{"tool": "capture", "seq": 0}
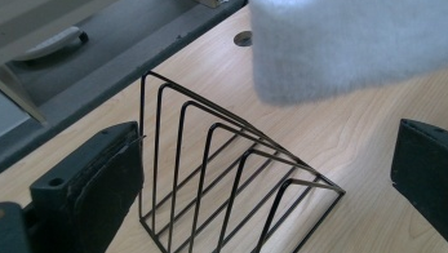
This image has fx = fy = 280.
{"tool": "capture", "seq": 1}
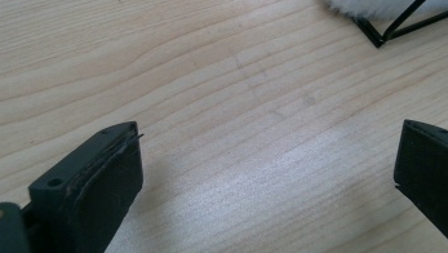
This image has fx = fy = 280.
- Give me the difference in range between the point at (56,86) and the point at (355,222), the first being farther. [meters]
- 0.029 metres
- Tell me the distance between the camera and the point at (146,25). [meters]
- 0.148 metres
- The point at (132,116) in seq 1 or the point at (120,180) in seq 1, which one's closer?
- the point at (120,180) in seq 1
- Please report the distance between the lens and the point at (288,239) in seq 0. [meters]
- 0.306 metres
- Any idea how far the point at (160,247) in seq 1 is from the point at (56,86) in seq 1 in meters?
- 0.090 metres
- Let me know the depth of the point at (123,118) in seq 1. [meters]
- 0.127 metres
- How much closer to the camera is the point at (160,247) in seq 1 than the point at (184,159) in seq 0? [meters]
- 0.288 metres
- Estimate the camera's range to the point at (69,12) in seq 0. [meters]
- 1.234 metres
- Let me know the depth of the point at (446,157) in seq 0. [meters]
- 0.070 metres
